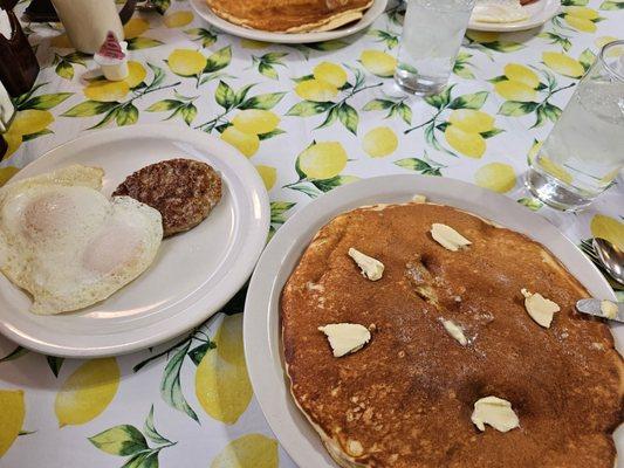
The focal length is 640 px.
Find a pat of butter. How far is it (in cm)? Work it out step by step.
Position in the image: (345, 337)
Endpoints: (319, 330), (369, 338)
Span in pixels = sqrt((369 - 319)**2 + (338 - 330)**2) = 51 px
Physical span ~ 4.2 cm
Distance from the camera = focal length * physical span / span in pixels = 640 * 4.2 / 51 = 52.7 cm
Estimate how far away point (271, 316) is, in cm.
55.8
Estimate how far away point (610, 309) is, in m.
0.549
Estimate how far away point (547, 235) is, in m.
0.614
